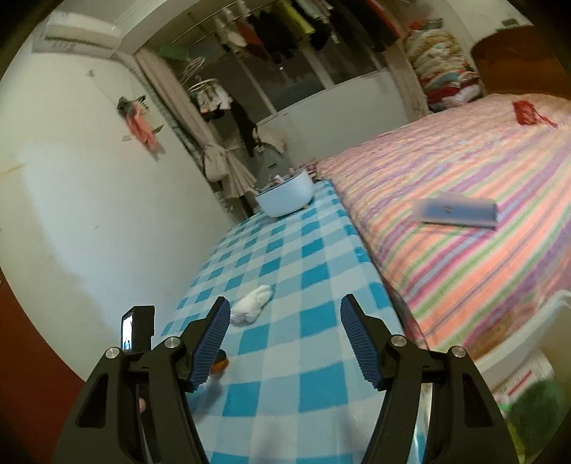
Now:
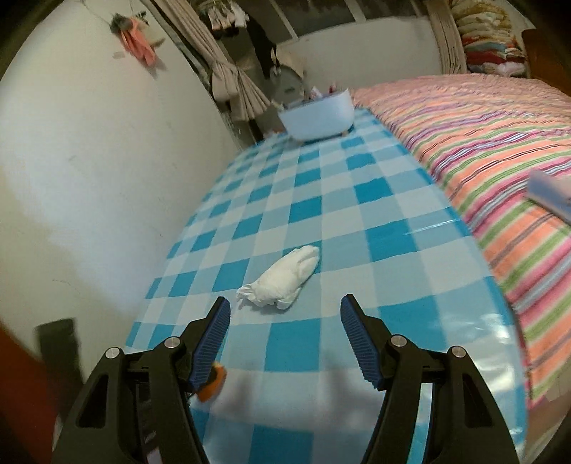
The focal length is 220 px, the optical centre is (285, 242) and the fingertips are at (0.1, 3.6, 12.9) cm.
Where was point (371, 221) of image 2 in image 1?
[307, 266]
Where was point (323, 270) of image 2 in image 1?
[274, 299]
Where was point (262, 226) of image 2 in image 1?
[242, 281]
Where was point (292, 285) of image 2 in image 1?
[253, 305]
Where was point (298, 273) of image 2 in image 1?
[257, 299]
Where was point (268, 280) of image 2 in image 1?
[240, 304]
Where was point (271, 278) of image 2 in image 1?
[241, 302]
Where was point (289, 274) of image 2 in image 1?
[251, 299]
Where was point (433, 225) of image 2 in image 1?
[343, 261]
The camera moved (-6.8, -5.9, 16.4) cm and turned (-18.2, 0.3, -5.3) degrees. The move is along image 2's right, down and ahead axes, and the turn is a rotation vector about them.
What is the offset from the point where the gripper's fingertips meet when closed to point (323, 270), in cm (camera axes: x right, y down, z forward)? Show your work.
Same point in image 1: (274, 299)
Lens distortion: small
Without the rotation = (274, 299) rotated by (18.2, -0.3, 5.3) degrees = (271, 227)
Shift in x = 271 - 323 = -52 px
Pixels from centre = 271 - 285 = -14 px
Depth = (focal length × move right - pixels from centre × move ahead) / shift = (220 × (-6.8) - (-14) × 16.4) / (-52) = (-1496 - (-229.6)) / (-52) = -1266.4 / (-52) = 24.4 cm
Right of the camera = (x - centre x) × depth / focal length = (323 - 285) × 24.4 / 220 = 4.2 cm
Down from the camera = (y - centre y) × depth / focal length = (270 - 242) × 24.4 / 220 = 3.1 cm
Offset = (right, down, depth) - fingertips = (4.2, 3.1, 24.4) - (0.1, 3.6, 12.9) = (4.1, -0.5, 11.5) cm
Is that point where the fingertips would close? no
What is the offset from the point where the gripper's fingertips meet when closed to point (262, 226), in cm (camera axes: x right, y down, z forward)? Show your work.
Same point in image 1: (242, 281)
Lens distortion: too large to triangulate
Depth by eye ≈ 37.2 cm
Right of the camera ≈ -3.9 cm
Down from the camera ≈ -2.9 cm
Offset = (right, down, depth) - fingertips = (-3.9, -2.9, 37.2) - (0.1, 3.6, 12.9) = (-4.0, -6.5, 24.3) cm
Is that point where the fingertips would close? no
